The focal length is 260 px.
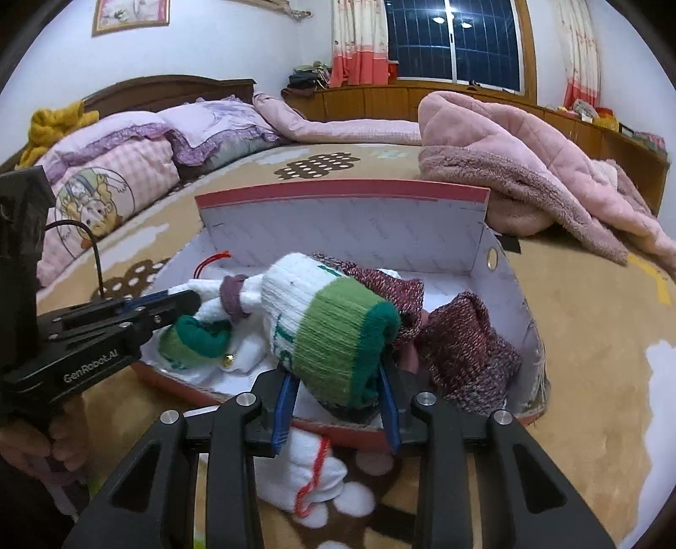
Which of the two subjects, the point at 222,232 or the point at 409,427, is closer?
the point at 409,427

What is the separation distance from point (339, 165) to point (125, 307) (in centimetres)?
59.0

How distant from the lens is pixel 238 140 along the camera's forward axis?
0.844 meters

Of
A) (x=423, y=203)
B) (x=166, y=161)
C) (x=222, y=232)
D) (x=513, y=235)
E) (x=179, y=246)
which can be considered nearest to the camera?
(x=423, y=203)

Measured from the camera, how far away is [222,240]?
26.2 cm

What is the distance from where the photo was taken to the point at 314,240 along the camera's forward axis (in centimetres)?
24.1

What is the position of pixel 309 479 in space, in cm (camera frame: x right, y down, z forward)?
(-1.3, 8.6, 9.1)

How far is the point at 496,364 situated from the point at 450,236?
126mm

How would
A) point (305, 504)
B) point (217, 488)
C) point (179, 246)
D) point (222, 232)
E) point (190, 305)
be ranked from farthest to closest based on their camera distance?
point (179, 246) > point (222, 232) > point (190, 305) > point (305, 504) > point (217, 488)

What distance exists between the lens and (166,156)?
2.076ft

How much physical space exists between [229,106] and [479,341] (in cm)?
126.7

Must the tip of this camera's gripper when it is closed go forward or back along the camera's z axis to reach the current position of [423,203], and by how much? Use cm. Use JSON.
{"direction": "forward", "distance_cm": 6.3}

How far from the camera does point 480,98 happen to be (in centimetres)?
144.5

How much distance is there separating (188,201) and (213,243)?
449mm

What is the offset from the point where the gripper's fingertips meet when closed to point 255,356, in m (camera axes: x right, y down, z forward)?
(-0.057, 0.012, 0.035)

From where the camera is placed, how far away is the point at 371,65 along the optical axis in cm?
167.5

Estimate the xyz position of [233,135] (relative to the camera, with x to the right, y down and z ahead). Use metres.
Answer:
(-0.398, -0.566, 0.814)

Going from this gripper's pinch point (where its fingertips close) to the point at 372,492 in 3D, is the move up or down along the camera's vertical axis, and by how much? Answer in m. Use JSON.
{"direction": "down", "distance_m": 0.071}

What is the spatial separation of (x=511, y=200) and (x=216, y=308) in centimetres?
34.3

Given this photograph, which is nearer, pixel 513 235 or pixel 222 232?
pixel 222 232

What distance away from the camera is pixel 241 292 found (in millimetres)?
148

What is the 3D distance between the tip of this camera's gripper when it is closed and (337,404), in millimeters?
30

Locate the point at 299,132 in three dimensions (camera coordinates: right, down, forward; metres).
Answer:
(-0.165, -0.643, 0.963)

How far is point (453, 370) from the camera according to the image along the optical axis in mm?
114

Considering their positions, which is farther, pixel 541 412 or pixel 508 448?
pixel 541 412

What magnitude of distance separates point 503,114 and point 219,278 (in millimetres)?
502

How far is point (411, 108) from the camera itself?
5.612 ft
